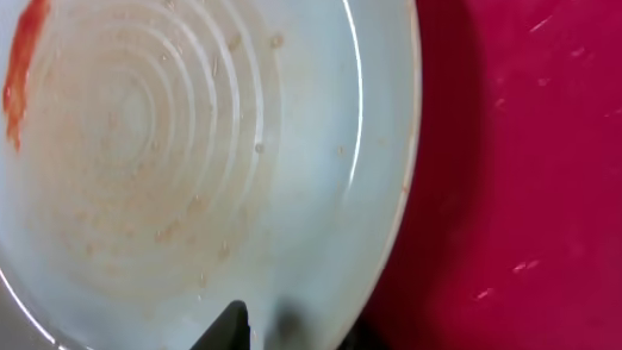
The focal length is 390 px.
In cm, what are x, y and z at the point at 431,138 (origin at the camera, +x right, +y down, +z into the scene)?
(2.7, -0.8, 8.7)

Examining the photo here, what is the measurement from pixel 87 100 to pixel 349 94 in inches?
3.29

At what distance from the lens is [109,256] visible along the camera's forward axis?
0.116m

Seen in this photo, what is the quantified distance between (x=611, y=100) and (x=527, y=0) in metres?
0.027

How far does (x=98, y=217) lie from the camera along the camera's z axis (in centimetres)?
11.7

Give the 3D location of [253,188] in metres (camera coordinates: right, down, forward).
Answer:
(-0.015, 0.004, 0.098)

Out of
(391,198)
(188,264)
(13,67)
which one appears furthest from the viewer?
(13,67)

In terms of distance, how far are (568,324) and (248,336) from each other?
6.9 cm

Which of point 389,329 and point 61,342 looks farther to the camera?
point 61,342

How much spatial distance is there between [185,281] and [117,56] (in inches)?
2.71

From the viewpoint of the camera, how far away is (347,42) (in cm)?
8.7

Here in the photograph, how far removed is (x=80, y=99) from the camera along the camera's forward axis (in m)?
0.118

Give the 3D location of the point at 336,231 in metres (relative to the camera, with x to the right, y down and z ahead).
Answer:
(0.006, 0.013, 0.090)

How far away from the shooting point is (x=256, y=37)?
96 millimetres

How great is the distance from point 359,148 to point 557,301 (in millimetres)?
53

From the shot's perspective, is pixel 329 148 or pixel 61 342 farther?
pixel 61 342

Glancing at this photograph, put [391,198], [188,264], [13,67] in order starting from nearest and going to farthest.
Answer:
[391,198], [188,264], [13,67]

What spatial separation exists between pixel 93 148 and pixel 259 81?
0.198 ft

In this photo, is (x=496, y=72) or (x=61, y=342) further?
(x=61, y=342)

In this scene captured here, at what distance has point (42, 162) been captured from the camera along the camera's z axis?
4.93 inches

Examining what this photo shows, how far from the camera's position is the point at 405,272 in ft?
0.295

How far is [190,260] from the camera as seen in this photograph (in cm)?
10.5

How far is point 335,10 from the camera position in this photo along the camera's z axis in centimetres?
8.7
